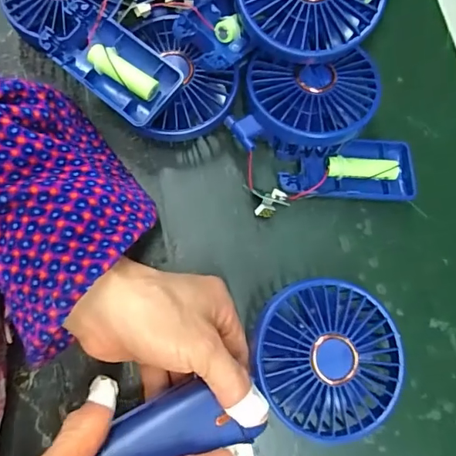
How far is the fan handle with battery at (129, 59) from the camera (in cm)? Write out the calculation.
Edge pixels: (55, 42), (153, 121)
True size ≈ 8.1 cm
Apparent size = √((153 - 55)² + (121 - 42)²) = 126 px
Focal length ≈ 460 px
Distance = focal length × true size / apparent size = 460 × 8.1 / 126 = 29.6 cm
